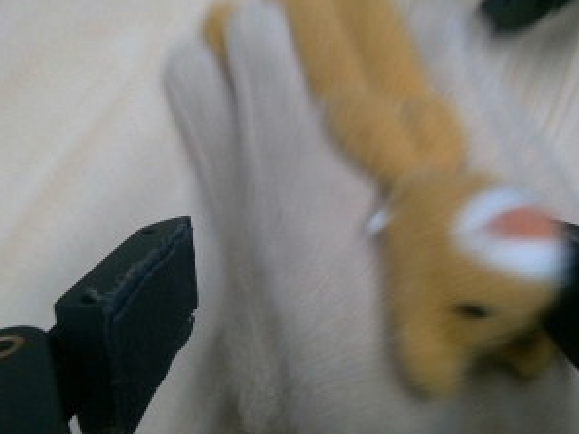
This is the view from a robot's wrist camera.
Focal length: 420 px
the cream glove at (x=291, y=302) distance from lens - 9.9 centimetres
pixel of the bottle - Bottle not visible
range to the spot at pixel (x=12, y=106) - 14.8 centimetres
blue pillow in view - No
